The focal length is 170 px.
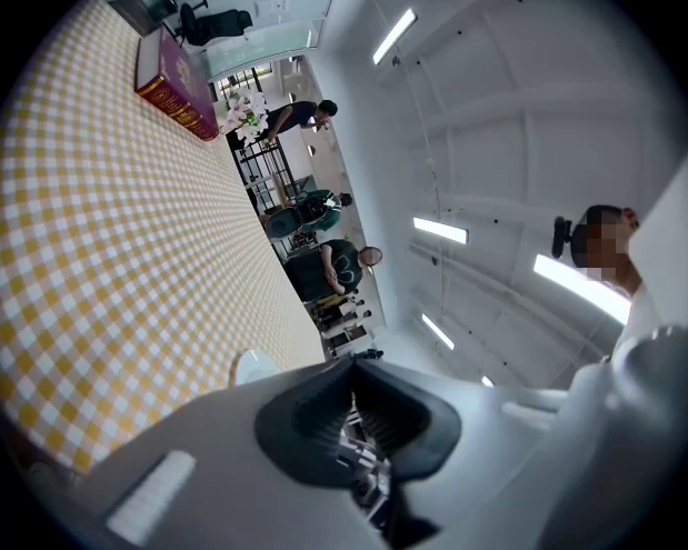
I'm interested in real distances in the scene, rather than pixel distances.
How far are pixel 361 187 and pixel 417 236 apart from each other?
6.109 ft

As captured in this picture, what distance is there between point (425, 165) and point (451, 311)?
3.427 m

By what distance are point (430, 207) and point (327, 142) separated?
4.864 meters

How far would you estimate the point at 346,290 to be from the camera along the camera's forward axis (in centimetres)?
177.1

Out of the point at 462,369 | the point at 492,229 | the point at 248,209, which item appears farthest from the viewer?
the point at 462,369

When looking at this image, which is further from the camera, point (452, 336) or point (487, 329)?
point (452, 336)

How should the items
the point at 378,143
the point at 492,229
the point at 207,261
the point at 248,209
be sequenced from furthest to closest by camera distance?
the point at 378,143 > the point at 492,229 > the point at 248,209 > the point at 207,261

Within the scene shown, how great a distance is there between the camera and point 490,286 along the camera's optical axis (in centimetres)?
239.4

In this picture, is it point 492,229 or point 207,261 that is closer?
point 207,261

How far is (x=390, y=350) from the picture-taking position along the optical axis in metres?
4.846

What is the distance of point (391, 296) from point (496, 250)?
3325 mm

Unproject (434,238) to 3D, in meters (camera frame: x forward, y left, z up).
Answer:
(3.516, -2.059, 0.847)

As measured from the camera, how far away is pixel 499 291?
2.232m

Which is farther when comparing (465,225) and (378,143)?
(378,143)

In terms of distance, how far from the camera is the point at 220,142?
0.411 m

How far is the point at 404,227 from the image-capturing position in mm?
4127

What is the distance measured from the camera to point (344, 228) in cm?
652.9

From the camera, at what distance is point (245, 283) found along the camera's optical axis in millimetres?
351

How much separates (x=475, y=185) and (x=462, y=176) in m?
0.276

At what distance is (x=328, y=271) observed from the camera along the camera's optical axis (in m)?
1.634

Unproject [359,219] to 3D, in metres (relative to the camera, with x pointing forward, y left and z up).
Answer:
(3.872, -0.369, 1.330)

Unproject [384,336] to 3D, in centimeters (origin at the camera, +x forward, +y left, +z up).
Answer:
(528.7, -132.7, -203.7)

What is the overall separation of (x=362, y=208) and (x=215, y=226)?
3.818 m
